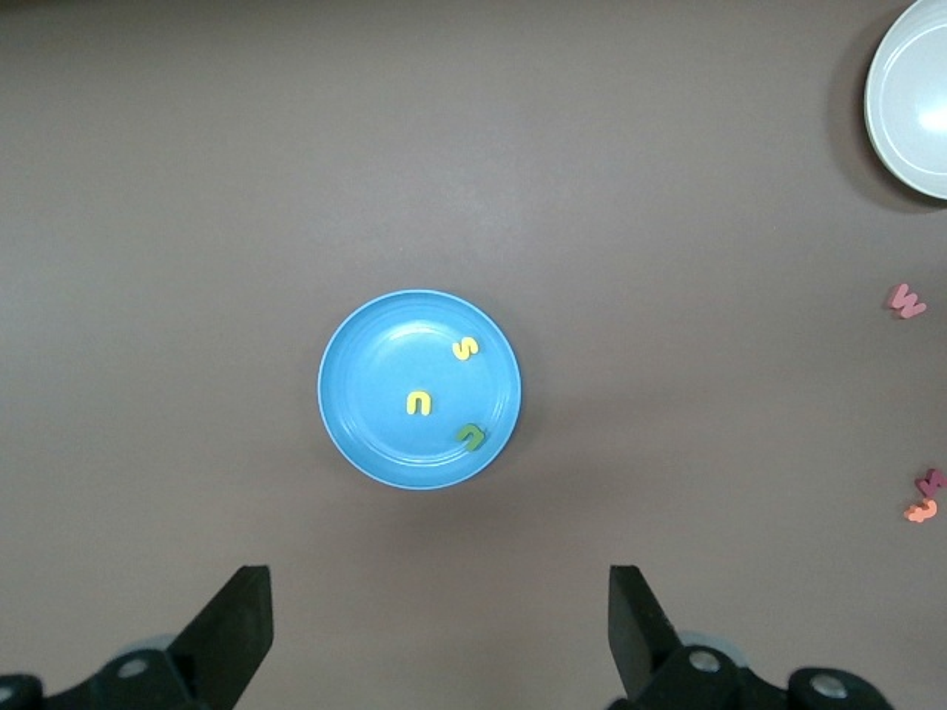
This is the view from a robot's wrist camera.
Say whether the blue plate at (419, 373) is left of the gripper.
Yes
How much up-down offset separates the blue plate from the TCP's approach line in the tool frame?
0.5 in up
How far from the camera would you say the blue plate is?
~22.7 in
